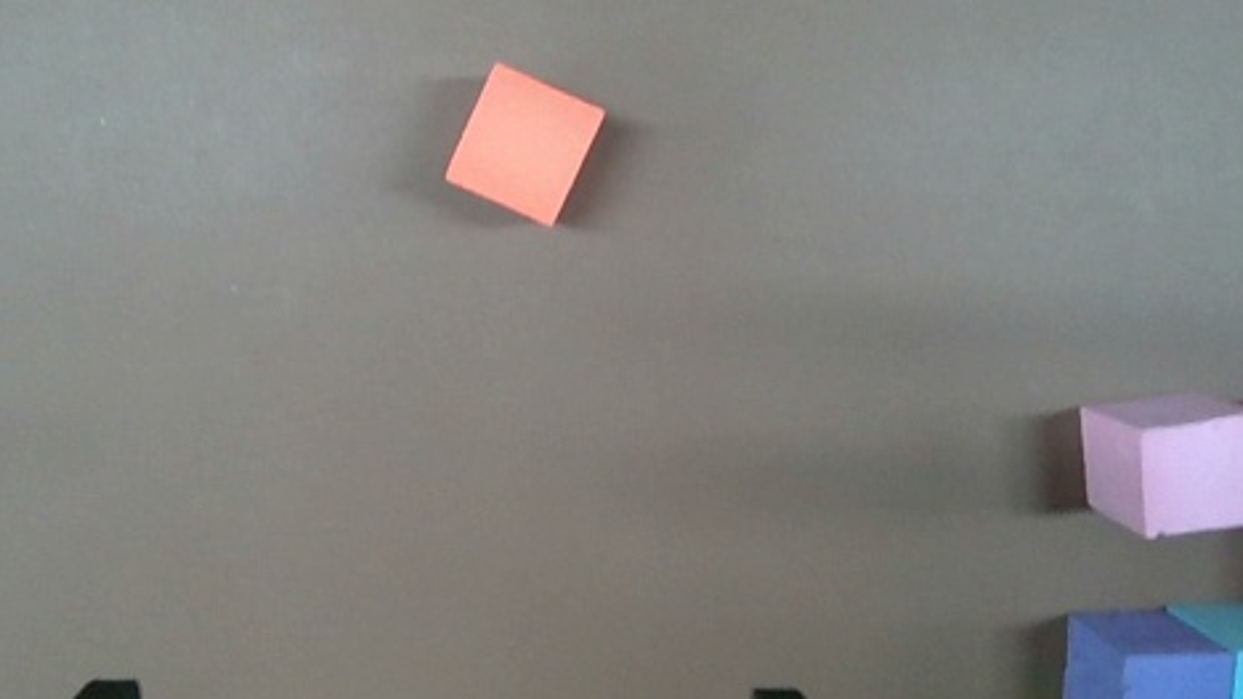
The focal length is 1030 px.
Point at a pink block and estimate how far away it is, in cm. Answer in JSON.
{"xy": [1175, 466], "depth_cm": 53.3}
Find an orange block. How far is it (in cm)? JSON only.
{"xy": [532, 134], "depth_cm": 51.0}
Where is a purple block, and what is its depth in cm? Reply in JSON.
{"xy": [1151, 684], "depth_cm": 55.4}
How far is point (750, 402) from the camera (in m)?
0.589
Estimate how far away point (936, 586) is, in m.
0.606
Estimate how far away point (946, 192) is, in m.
0.570
